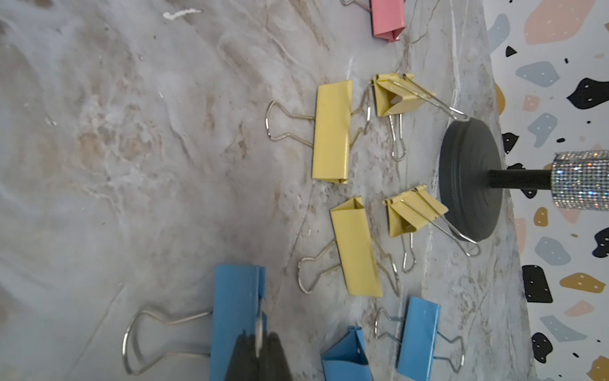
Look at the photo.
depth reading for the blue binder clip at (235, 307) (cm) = 10.7
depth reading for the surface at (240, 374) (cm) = 7.6
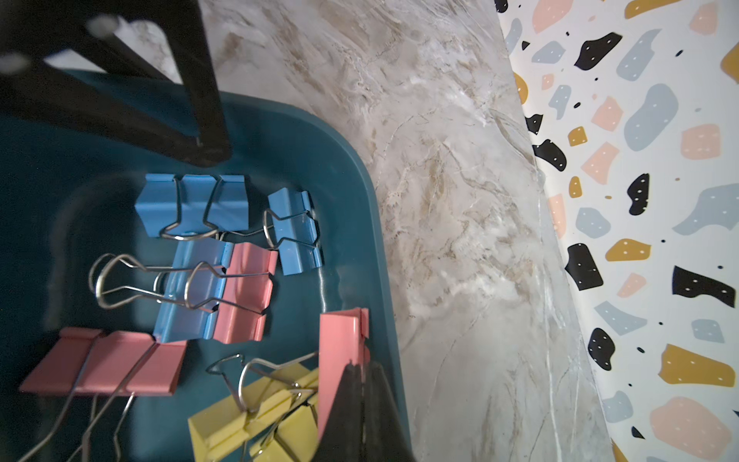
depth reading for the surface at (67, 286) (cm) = 12.4
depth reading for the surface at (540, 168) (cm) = 38.3
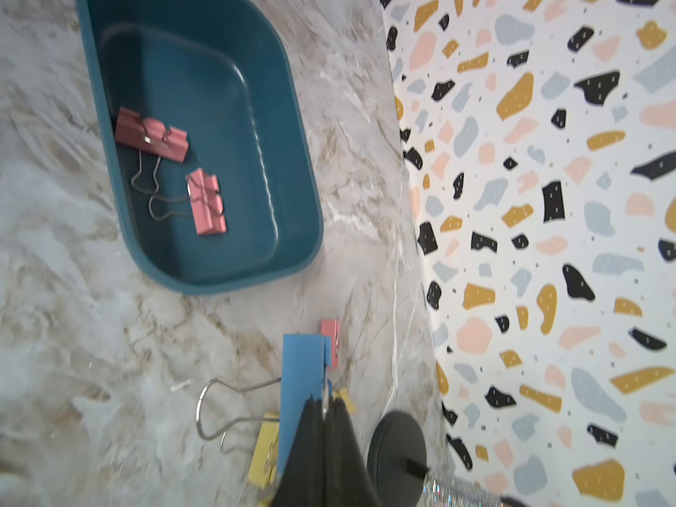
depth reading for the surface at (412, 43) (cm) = 57.0
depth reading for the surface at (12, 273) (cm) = 17.3
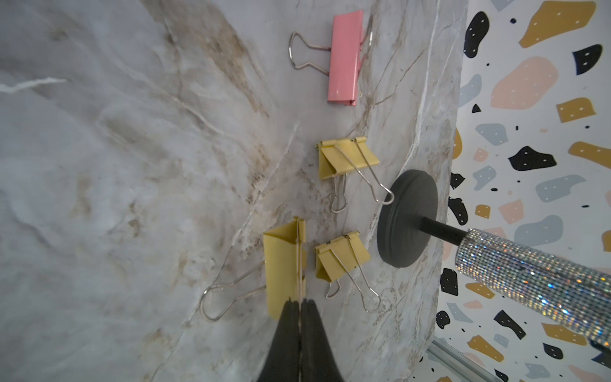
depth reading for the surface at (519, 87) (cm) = 28.1
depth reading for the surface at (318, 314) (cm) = 8.3
